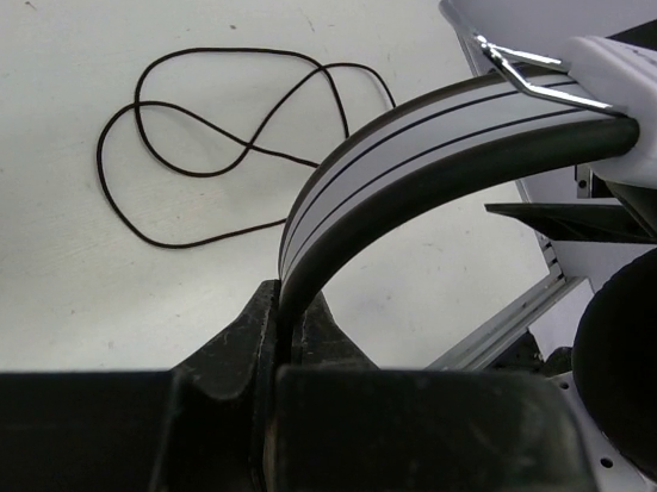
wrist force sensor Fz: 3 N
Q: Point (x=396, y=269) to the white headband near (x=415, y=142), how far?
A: About 526 mm.
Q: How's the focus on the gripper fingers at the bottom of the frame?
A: a bit blurry
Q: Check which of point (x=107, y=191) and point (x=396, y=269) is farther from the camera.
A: Point (x=396, y=269).
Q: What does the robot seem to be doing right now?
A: gripping a headset by its band
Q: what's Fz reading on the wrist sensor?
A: 3 N
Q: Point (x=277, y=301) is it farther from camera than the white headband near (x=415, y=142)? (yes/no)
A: Yes.
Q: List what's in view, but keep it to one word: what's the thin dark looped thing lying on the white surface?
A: cord
